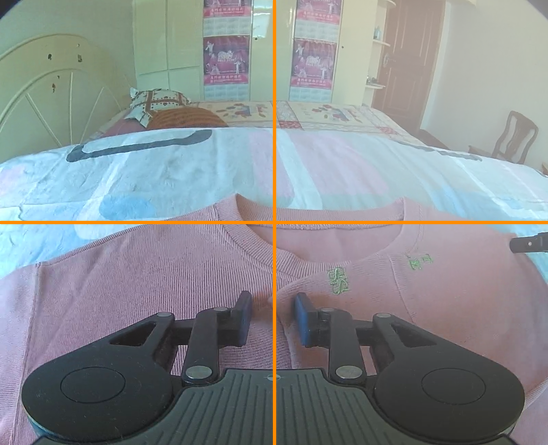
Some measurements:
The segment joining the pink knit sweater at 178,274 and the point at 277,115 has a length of 54.8 inches.
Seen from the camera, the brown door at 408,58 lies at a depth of 87.1 inches.
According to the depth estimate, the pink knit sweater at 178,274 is 6.7 inches from the camera.
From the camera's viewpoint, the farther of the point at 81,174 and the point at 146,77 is the point at 146,77.
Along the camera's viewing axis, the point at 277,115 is 53.4 inches out.
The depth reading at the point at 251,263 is 7.2 inches.
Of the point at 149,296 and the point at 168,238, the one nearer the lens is the point at 149,296.
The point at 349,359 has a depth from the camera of 2.6 inches.
